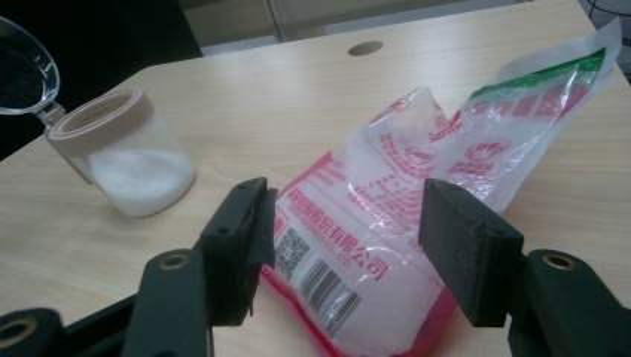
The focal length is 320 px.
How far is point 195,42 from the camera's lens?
1.483 metres

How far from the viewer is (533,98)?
16.5 centimetres

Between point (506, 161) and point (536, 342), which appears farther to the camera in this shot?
point (506, 161)

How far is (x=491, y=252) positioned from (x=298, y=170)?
228mm

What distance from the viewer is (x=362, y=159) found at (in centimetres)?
17.6

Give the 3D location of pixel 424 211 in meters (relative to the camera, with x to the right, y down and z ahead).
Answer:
(0.033, 0.010, 0.096)

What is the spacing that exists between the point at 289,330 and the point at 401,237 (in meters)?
0.090

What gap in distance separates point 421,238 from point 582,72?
5.16 inches

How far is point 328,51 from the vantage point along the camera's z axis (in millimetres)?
493

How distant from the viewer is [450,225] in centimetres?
8.2

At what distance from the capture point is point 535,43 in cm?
34.4

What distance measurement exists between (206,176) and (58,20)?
44.86 inches

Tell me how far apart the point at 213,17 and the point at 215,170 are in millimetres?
1831

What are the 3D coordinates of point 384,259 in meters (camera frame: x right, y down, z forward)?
(0.029, 0.034, 0.135)

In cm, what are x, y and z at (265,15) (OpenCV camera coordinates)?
(-26.8, -88.4, 174.9)

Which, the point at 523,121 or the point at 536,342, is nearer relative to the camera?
the point at 536,342

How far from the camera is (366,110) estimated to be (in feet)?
1.093

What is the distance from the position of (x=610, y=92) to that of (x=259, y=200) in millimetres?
309

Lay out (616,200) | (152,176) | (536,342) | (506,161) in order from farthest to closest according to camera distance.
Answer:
(152,176), (616,200), (506,161), (536,342)

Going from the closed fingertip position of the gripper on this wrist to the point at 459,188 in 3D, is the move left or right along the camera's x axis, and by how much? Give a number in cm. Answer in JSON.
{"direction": "right", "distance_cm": 3.1}

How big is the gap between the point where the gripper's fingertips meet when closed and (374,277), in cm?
4.3

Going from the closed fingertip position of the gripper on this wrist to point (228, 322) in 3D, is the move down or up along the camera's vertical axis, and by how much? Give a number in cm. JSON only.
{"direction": "down", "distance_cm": 2.6}

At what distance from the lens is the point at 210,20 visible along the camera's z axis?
6.097ft

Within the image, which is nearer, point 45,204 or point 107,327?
point 107,327

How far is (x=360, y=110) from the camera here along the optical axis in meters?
0.336

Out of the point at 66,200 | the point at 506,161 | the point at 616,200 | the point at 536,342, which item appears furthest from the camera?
the point at 66,200

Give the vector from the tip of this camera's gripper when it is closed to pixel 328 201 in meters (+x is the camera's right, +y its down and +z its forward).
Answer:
(-0.002, 0.005, 0.052)
